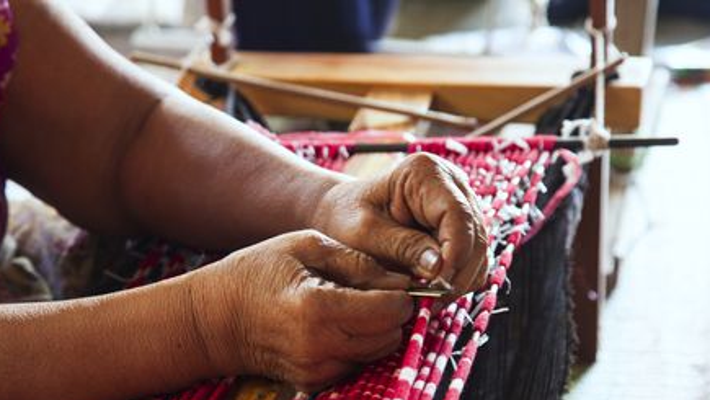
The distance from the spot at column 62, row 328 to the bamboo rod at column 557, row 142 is 484 mm.
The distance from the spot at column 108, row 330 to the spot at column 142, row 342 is 26 mm.
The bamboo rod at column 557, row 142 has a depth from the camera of 1422 mm.
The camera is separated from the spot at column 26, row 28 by 1370 mm.
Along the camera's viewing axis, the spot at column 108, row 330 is 1161 mm out.
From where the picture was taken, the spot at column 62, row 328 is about 1163 mm away.
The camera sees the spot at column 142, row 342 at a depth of 1156 mm.
